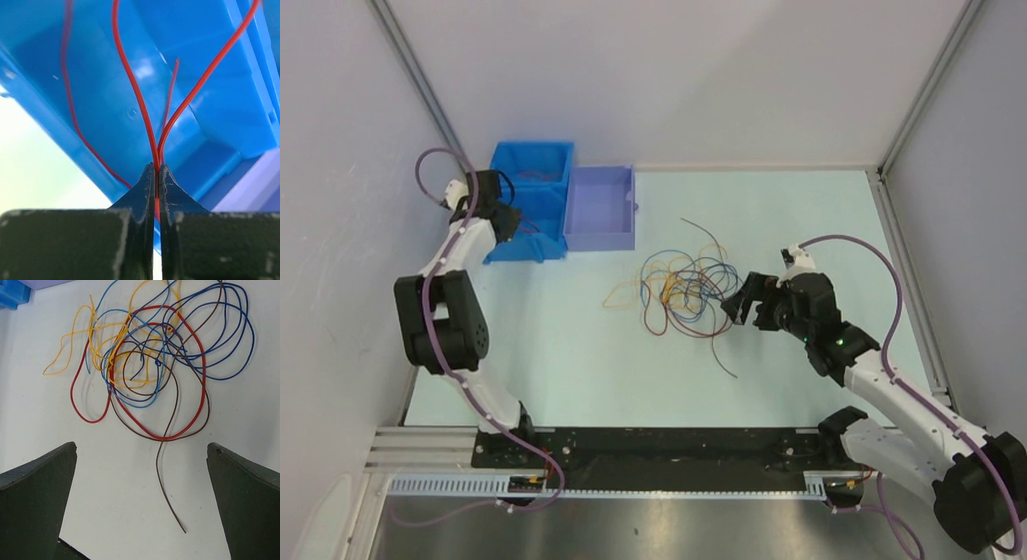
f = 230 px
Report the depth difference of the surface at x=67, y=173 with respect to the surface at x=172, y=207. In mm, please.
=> 162 mm.
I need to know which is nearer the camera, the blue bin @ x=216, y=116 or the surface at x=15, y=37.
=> The surface at x=15, y=37.
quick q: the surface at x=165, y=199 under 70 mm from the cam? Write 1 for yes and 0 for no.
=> 0
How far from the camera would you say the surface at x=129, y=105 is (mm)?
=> 251 mm.
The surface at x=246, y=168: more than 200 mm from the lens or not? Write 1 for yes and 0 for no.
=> 1
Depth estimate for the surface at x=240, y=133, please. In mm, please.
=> 224 mm.
